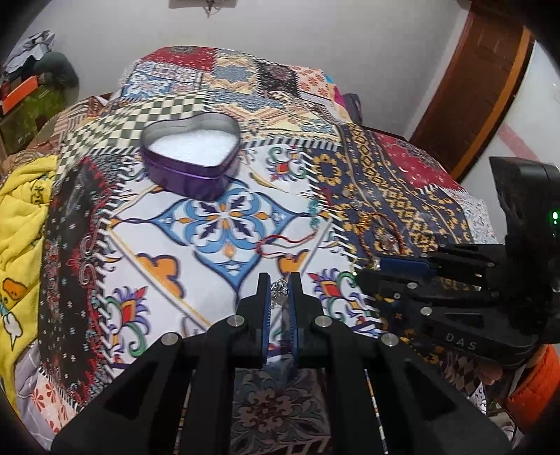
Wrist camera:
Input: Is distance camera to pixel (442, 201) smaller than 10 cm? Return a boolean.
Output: False
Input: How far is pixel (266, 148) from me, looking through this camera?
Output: 22.8 cm
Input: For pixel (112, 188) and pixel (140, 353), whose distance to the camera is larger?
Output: Pixel (112, 188)
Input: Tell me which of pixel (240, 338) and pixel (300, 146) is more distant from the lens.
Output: Pixel (300, 146)
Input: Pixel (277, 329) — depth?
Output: 11.8 cm
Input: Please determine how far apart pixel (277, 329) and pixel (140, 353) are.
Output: 8.3 cm
